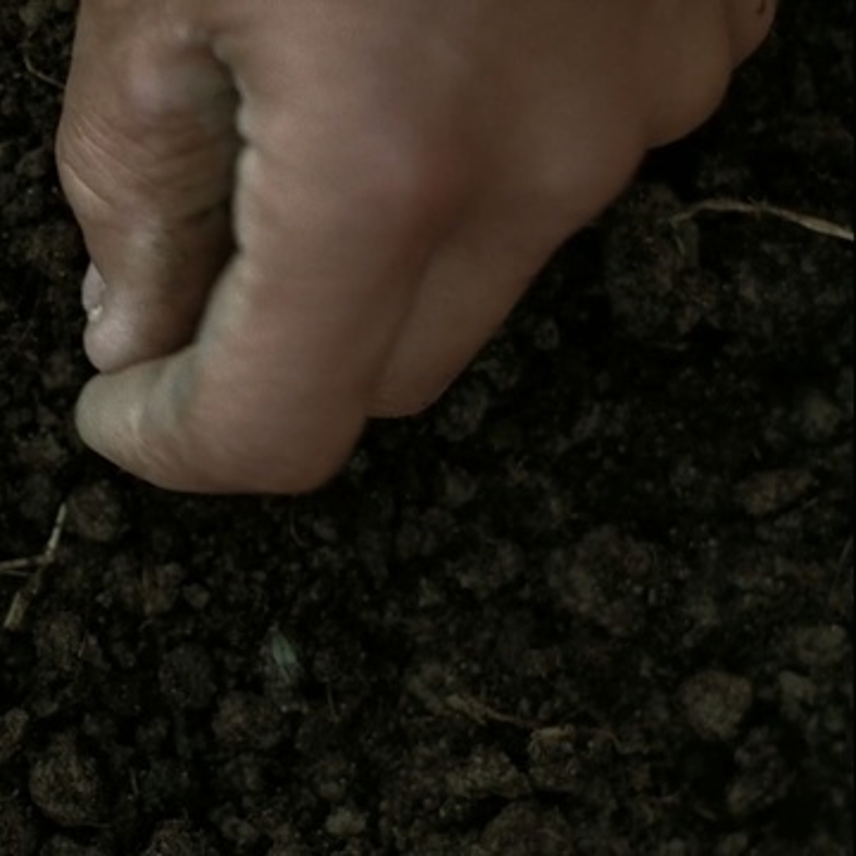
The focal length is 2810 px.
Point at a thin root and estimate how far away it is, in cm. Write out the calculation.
Pixel: (766, 212)
Opposite edges: (674, 215), (850, 229)
Span in pixels = √((850 − 674)² + (229 − 215)²) = 177 px
Actual span ≈ 2.8 cm
Depth = focal length × actual span ÷ span in pixels = 2810 × 2.8 ÷ 177 = 44.5 cm
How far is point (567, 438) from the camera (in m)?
0.433
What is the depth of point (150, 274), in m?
0.361
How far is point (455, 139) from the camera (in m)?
0.317
